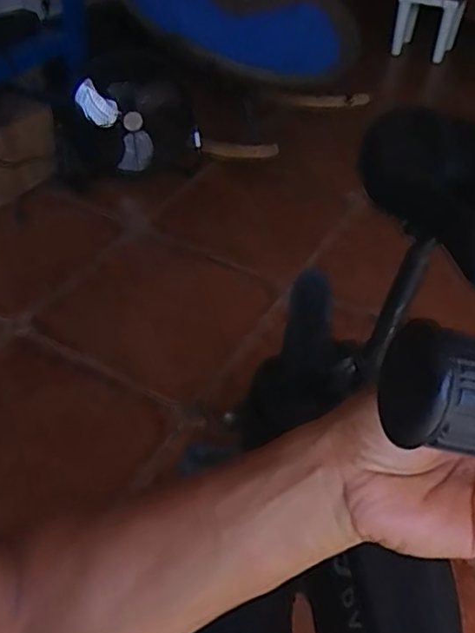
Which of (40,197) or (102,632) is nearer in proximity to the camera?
(102,632)

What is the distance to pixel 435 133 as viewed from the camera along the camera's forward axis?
65.7cm

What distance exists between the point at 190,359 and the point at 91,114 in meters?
0.775

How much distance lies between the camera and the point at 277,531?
293mm

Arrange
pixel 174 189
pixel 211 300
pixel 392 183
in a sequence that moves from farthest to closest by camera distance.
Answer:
pixel 174 189 → pixel 211 300 → pixel 392 183

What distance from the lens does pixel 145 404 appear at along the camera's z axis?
1261mm

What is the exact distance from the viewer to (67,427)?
1.252m

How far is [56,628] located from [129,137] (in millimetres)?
1537

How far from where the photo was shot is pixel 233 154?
193.3 cm

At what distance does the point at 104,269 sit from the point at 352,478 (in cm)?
140.2

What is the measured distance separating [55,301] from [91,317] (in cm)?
10.8

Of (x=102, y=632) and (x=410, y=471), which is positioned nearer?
(x=410, y=471)

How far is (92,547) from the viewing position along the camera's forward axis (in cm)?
31.8

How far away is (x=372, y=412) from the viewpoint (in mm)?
278

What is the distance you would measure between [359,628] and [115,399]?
793mm

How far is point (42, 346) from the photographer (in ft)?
4.616

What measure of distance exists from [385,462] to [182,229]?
1.503 m

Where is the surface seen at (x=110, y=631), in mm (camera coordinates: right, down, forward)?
(-63, 155, 308)

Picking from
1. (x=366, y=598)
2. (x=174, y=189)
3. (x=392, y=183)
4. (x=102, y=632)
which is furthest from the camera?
(x=174, y=189)

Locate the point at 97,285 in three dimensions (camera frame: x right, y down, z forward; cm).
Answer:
(-36.3, -8.2, 156.6)

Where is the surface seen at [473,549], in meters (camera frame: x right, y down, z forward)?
(0.099, 0.098, 0.273)

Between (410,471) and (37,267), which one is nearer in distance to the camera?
(410,471)

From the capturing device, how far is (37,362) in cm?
137.4
